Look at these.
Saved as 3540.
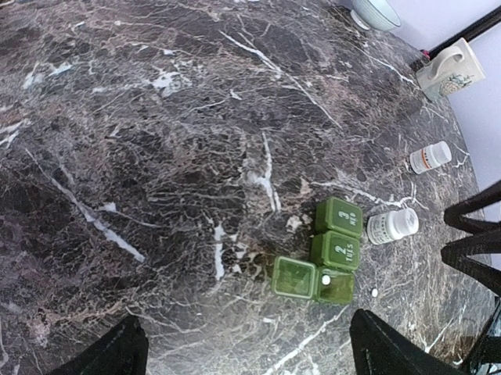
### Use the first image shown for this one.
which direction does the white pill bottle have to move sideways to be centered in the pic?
left

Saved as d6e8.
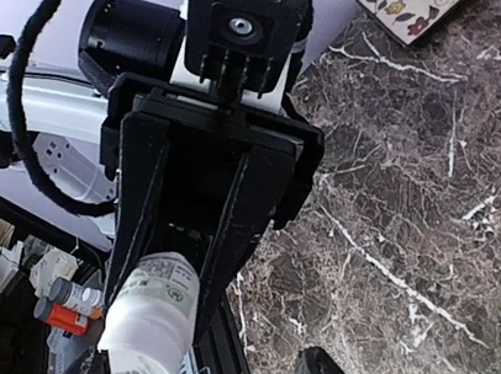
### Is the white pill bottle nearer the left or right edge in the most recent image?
left

